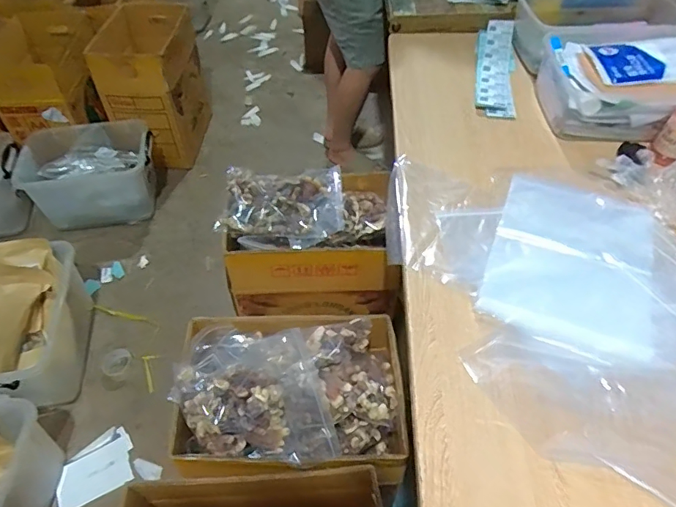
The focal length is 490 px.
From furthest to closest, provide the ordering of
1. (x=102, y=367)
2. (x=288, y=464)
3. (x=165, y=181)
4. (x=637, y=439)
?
(x=165, y=181)
(x=102, y=367)
(x=288, y=464)
(x=637, y=439)

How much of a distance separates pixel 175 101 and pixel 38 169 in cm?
60.3

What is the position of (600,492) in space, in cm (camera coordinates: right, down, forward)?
(31.7, 29.0, 60.5)

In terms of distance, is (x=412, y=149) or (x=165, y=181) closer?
(x=412, y=149)

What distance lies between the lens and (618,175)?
3.074ft

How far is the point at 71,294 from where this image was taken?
147.3 cm

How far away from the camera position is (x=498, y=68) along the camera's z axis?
4.062 ft

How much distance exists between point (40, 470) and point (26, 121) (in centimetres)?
130.1

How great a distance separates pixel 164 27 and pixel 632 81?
204.0 cm

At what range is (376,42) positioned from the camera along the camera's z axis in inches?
71.65

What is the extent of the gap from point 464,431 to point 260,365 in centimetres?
40.9

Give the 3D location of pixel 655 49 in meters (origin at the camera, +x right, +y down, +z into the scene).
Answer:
(0.704, -0.454, 1.116)

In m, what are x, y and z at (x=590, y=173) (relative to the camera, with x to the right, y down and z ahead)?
(0.502, -0.160, 0.993)

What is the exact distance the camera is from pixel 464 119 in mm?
1119

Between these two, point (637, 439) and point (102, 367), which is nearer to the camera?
point (637, 439)

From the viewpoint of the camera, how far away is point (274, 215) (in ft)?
3.980

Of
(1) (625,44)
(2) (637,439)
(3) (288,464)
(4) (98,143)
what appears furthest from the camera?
(4) (98,143)

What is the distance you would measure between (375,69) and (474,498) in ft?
5.180

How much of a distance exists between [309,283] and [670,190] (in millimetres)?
773

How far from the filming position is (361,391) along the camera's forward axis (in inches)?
34.49

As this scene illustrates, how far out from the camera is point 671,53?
109.9 centimetres

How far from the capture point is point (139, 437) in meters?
1.462

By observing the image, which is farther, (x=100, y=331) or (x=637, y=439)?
(x=100, y=331)
